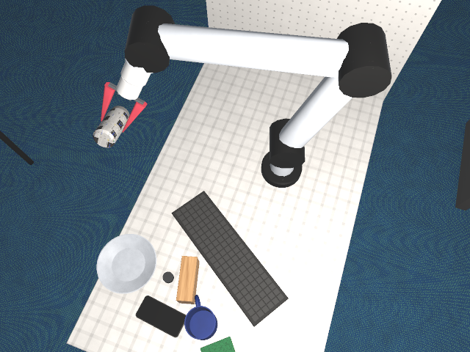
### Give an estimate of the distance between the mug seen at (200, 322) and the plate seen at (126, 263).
About 29.2 cm.

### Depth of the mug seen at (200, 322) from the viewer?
About 111.6 cm.

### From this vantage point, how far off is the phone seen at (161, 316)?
About 112.0 cm.

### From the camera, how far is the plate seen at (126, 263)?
About 118.9 cm.

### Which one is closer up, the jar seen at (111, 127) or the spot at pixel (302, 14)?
The jar seen at (111, 127).

